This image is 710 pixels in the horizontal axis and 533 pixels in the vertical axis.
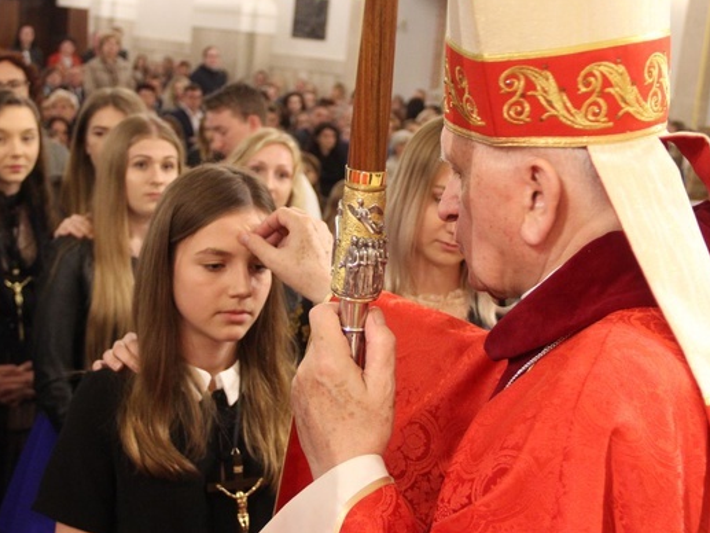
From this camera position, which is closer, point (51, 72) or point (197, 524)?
point (197, 524)

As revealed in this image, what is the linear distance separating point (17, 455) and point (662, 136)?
2.98 m

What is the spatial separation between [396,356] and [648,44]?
65 centimetres

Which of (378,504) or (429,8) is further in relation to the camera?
(429,8)

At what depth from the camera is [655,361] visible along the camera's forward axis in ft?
5.07

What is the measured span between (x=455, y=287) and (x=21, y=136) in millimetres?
1762

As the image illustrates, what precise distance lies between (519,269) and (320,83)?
54.6 ft

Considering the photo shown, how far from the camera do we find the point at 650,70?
1684 mm

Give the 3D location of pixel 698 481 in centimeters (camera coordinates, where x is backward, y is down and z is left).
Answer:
(-153, 28, -45)

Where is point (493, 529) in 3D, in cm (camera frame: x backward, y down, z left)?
(-152, 34, -18)

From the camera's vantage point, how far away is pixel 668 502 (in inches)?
58.2

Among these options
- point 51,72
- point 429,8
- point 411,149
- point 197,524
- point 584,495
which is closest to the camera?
point 584,495

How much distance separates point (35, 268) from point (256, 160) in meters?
0.89

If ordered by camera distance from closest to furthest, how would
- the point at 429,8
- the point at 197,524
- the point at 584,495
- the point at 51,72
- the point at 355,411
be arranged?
the point at 584,495, the point at 355,411, the point at 197,524, the point at 51,72, the point at 429,8

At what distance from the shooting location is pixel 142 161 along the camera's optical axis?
13.1 ft

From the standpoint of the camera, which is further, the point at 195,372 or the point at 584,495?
the point at 195,372

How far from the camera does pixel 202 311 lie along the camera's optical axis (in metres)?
2.54

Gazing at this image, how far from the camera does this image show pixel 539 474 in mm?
1514

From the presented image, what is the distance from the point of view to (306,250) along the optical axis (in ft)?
7.67

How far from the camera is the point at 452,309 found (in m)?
3.52

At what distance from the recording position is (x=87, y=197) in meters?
4.45

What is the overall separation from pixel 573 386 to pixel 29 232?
9.93 ft

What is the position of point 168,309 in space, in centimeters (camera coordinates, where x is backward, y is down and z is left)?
(-256, 9, 41)
